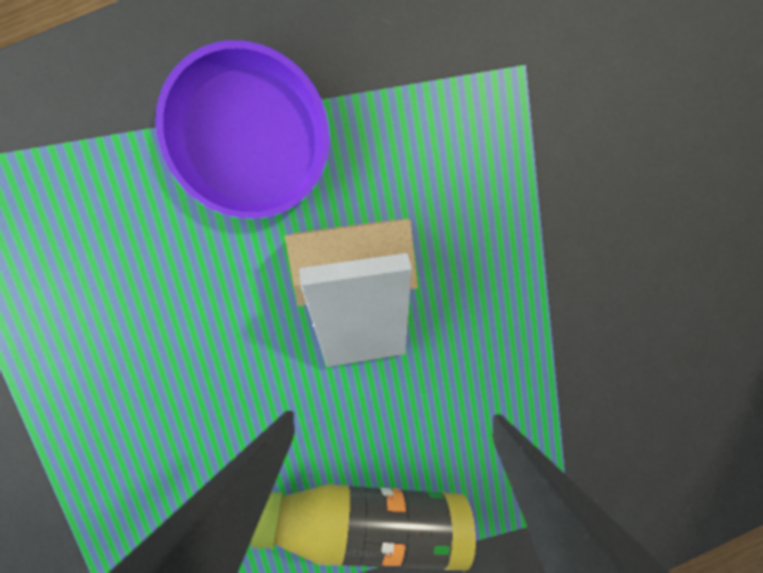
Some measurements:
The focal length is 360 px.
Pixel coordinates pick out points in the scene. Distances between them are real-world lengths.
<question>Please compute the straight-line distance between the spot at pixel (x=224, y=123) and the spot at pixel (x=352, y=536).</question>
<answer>9.8 inches</answer>
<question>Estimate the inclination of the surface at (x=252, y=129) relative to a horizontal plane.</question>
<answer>0 deg</answer>
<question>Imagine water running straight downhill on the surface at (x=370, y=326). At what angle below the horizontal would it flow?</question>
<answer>41 deg</answer>
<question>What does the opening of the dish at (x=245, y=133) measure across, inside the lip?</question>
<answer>3.2 inches</answer>
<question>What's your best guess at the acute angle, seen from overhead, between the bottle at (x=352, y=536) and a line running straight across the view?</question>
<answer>10 deg</answer>
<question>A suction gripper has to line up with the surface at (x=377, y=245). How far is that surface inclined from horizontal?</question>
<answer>0 deg</answer>
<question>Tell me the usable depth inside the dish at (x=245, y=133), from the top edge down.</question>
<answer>0.5 inches</answer>
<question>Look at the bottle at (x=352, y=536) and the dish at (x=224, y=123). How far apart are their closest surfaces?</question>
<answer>6.7 inches</answer>
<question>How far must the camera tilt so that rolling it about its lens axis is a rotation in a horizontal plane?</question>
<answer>13 deg</answer>
